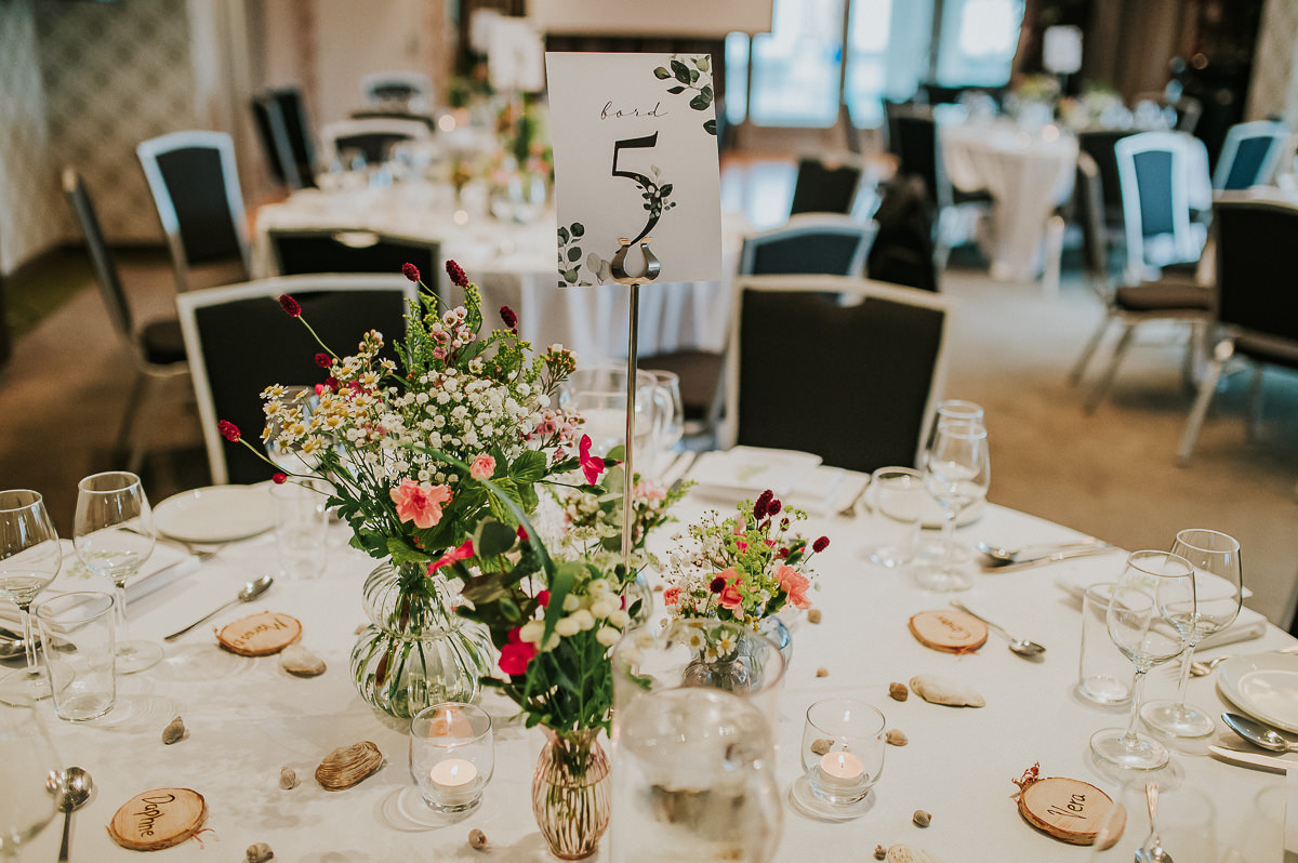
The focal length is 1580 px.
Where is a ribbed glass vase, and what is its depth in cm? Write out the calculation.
Location: (416, 644)
Opposite edges: (388, 562), (436, 702)
Size in pixels = √((436 - 388)² + (702 - 562)²) = 148 px
Physical size ≈ 14.4 cm
Depth = focal length · physical size / size in pixels = 1580 · 14.4 / 148 = 153.7 cm
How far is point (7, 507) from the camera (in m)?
1.621
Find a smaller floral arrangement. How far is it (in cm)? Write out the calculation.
Location: (742, 565)
Opposite edges: (662, 597), (824, 536)
Size in pixels = √((824 - 662)² + (597 - 536)²) = 173 px
Physical size ≈ 15.9 cm
Depth = focal length · physical size / size in pixels = 1580 · 15.9 / 173 = 145.2 cm
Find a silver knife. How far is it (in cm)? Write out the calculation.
Location: (1051, 558)
Opposite edges: (984, 571), (1116, 549)
Size in pixels = √((1116 - 984)² + (571 - 549)²) = 134 px
Physical size ≈ 16.2 cm
Depth = focal length · physical size / size in pixels = 1580 · 16.2 / 134 = 191.0 cm
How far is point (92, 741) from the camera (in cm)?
149.5
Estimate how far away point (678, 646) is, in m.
1.239
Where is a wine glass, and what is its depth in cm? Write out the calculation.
Location: (1144, 642)
Opposite edges: (1124, 767), (1161, 552)
Size in pixels = √((1161 - 1124)² + (767 - 552)²) = 218 px
Physical size ≈ 20.8 cm
Depth = focal length · physical size / size in pixels = 1580 · 20.8 / 218 = 150.8 cm
